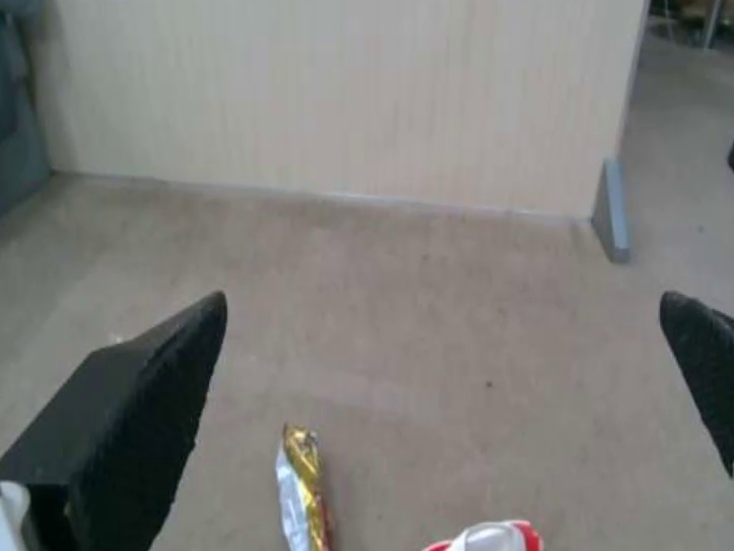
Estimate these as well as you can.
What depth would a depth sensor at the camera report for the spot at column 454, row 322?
Close to 80.5cm.
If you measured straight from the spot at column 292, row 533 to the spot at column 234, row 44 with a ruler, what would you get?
Approximately 77.6cm.
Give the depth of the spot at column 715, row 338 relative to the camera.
Maybe 9.6cm.
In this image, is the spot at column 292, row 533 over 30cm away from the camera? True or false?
true
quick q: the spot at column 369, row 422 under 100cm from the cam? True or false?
true
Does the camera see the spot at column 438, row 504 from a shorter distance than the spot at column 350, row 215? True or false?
true
